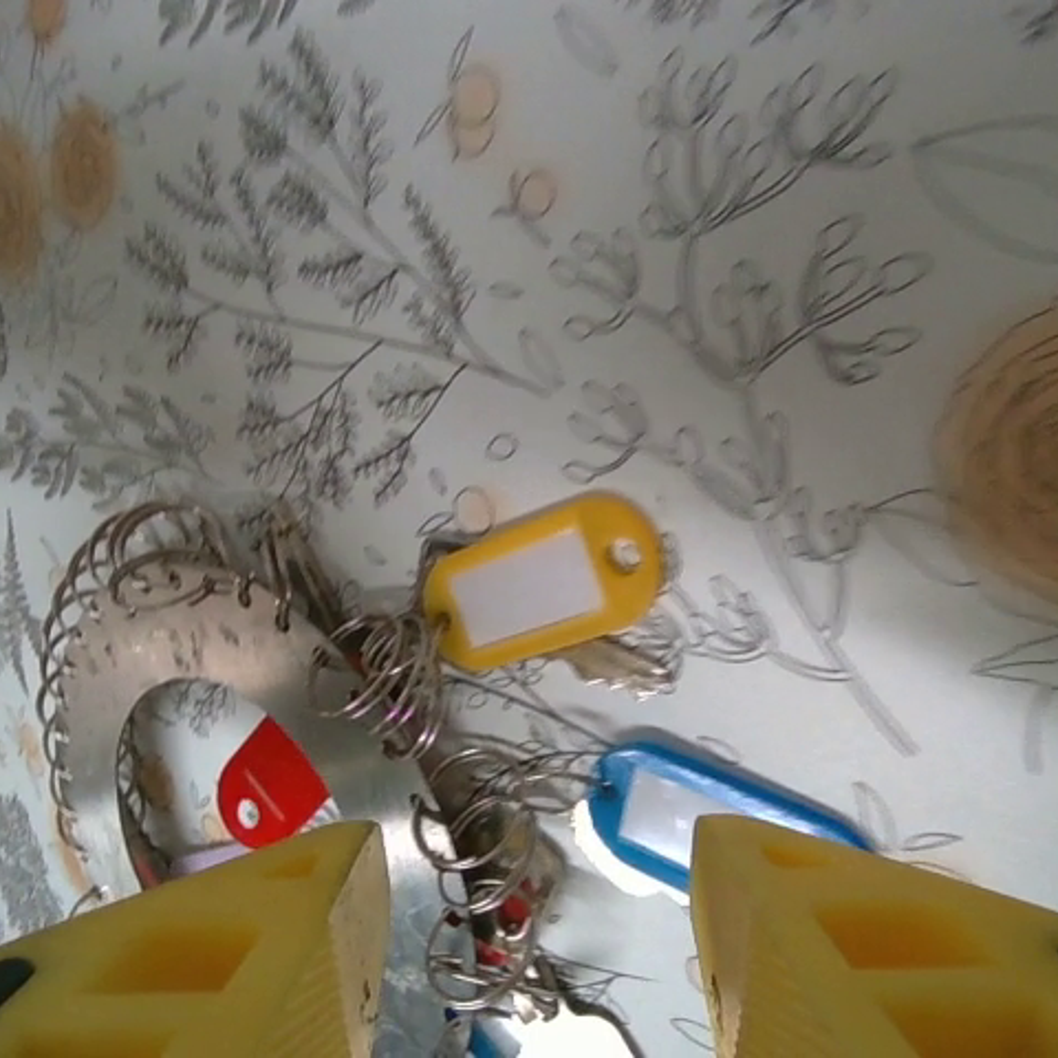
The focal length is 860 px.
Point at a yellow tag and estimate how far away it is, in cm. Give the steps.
Position in the image: (532, 578)
Edge pixels: (520, 516), (571, 649)
Size in the image = √((571 − 520)² + (649 − 516)²) = 142 px
Physical size ≈ 2.5 cm
Distance = focal length × physical size / size in the image = 860 × 2.5 / 142 = 15.1 cm
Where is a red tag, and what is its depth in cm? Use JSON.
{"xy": [274, 787], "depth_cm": 18.2}
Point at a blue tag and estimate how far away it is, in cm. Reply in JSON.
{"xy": [662, 807], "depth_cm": 14.2}
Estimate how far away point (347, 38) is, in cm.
15.4
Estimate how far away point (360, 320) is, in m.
0.164
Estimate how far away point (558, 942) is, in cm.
16.4
